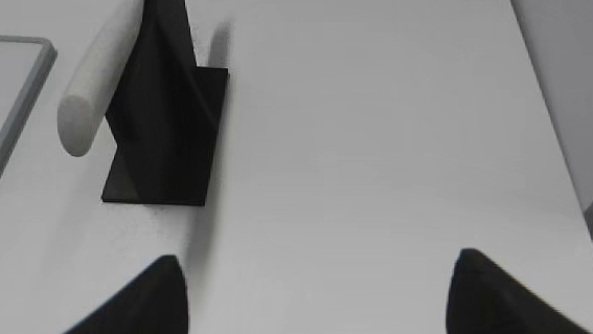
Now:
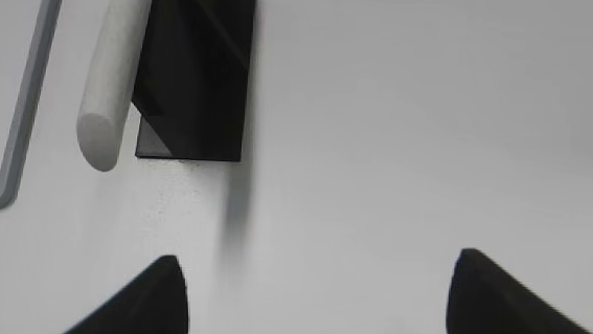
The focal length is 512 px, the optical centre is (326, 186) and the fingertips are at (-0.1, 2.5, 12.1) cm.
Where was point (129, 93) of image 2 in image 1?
[110, 92]
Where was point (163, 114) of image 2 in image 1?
[138, 143]
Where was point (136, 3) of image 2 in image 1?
[124, 30]
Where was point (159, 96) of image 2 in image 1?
[138, 124]
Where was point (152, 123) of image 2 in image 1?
[125, 154]
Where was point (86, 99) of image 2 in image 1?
[71, 85]
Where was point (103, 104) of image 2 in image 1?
[86, 89]
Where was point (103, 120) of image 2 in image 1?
[84, 102]
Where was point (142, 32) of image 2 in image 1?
[127, 55]
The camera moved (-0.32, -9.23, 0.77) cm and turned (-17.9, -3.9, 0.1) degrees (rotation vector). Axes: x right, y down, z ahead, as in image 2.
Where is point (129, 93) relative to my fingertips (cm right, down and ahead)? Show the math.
Same point in image 1: (110, 92)
Lens distortion: small
Without the rotation = (110, 92) rotated by (17.9, 3.9, -0.1) degrees = (128, -84)
Parallax in y = -84 − 93 = -177 px
Pixels from centre = -84 − 186 = -270 px
Depth = (focal length × move down − pixels from centre × move ahead) / parallax = (512 × (-9.23) − (-270) × 0.77) / (-177) = (-4725.76 − (-207.9)) / (-177) = -4517.86 / (-177) = 25.5 cm
Right of the camera = (x − centre x) × depth / focal length = (129 − 326) × 25.5 / 512 = -9.8 cm
Down from the camera = (y − centre y) × depth / focal length = (93 − 186) × 25.5 / 512 = -4.6 cm
From the fingertips = (right, down, depth) − fingertips = (-9.8, -4.6, 25.5) − (-0.1, 2.5, 12.1) = (-9.7, -7.1, 13.4) cm
Between the fingers? no
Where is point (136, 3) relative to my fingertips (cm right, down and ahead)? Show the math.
Same point in image 1: (124, 30)
Lens distortion: small
Without the rotation = (124, 30) rotated by (17.9, 3.9, -0.1) degrees = (134, -163)
Parallax in y = -163 − 3 = -166 px
Pixels from centre = -163 − 186 = -349 px
Depth = (focal length × move down − pixels from centre × move ahead) / parallax = (512 × (-9.23) − (-349) × 0.77) / (-166) = (-4725.76 − (-268.73)) / (-166) = -4457.03 / (-166) = 26.8 cm
Right of the camera = (x − centre x) × depth / focal length = (136 − 326) × 26.8 / 512 = -9.9 cm
Down from the camera = (y − centre y) × depth / focal length = (3 − 186) × 26.8 / 512 = -9.6 cm
From the fingertips = (right, down, depth) − fingertips = (-9.9, -9.6, 26.8) − (-0.1, 2.5, 12.1) = (-9.8, -12.1, 14.7) cm
Between the fingers? no
